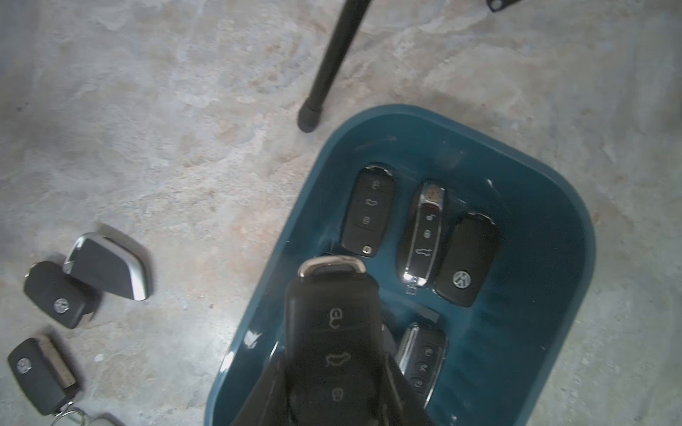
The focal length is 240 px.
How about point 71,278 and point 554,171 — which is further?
point 71,278

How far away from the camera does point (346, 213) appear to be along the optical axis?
193 mm

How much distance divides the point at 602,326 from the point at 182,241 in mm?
366

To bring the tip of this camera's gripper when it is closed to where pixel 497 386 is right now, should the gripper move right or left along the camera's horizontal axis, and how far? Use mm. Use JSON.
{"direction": "right", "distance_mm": 104}

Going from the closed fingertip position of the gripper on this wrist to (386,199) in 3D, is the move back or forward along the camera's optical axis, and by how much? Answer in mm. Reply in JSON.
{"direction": "forward", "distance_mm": 95}

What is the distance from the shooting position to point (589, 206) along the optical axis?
19.6 centimetres

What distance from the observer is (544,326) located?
140mm

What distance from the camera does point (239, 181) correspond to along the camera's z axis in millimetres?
224

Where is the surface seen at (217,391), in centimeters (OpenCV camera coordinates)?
(-7.0, 9.6, 14.5)

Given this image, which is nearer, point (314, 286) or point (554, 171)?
point (314, 286)

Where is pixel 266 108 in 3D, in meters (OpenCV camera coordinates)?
(-0.062, -0.100, 0.225)

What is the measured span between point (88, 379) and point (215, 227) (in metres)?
0.183

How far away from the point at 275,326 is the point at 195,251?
10.1 centimetres

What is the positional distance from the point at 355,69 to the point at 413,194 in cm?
12.0

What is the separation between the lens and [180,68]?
0.235 metres

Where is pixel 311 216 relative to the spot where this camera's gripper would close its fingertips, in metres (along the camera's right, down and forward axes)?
(-0.015, -0.055, 0.074)

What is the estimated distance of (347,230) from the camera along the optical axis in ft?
0.626

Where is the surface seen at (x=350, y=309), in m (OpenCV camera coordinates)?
(0.006, 0.028, 0.082)

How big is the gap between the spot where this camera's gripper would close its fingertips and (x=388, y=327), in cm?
10.5

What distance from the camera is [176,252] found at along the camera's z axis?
0.741ft

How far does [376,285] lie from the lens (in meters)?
0.087

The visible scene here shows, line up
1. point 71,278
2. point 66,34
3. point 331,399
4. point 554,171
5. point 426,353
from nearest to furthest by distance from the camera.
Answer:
point 331,399
point 554,171
point 426,353
point 71,278
point 66,34

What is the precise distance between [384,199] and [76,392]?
329 millimetres

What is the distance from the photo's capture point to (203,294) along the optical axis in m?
0.221

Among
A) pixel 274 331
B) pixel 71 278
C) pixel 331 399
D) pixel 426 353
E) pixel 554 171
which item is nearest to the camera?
pixel 331 399

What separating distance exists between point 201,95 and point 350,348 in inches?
9.96

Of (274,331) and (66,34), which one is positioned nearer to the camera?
(274,331)
